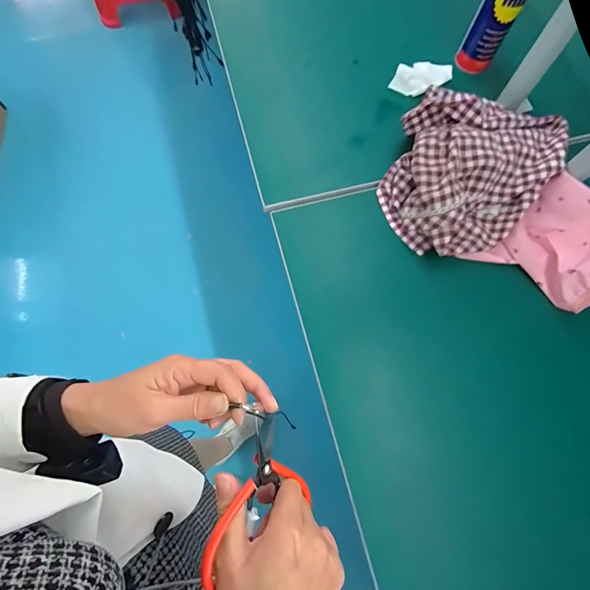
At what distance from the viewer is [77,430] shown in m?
0.288

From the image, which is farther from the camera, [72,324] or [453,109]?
[72,324]

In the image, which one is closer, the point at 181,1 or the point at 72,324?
the point at 181,1

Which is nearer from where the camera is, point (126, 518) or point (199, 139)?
point (126, 518)

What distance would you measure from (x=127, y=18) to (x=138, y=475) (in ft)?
6.866

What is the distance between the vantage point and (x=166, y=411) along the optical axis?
0.877 ft

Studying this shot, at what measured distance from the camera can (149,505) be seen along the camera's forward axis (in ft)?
1.232

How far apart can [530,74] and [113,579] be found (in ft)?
2.737

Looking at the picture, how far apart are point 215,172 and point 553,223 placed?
1.420m

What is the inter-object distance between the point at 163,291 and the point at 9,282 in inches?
27.51

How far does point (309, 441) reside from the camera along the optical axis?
61.51 inches

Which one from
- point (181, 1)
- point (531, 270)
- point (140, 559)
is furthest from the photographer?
point (181, 1)

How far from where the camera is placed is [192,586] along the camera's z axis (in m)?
0.361

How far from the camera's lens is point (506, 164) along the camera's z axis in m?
0.570

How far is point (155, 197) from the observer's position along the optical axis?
173.6 cm

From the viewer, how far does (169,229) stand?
1.777 meters

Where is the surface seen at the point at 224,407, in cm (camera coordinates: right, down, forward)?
(-5.4, 8.6, 27.3)

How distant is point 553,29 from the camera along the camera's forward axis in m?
0.552

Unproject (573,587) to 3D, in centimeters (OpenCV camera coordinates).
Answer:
(61.8, 65.1, 79.1)

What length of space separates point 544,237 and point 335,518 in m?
1.228

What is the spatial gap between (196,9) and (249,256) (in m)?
0.958

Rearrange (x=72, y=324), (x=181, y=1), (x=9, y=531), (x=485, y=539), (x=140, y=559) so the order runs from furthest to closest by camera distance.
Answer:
(x=72, y=324) > (x=181, y=1) > (x=485, y=539) > (x=140, y=559) > (x=9, y=531)

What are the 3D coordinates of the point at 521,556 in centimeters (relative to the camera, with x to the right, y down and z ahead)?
(56.7, 65.7, 89.2)
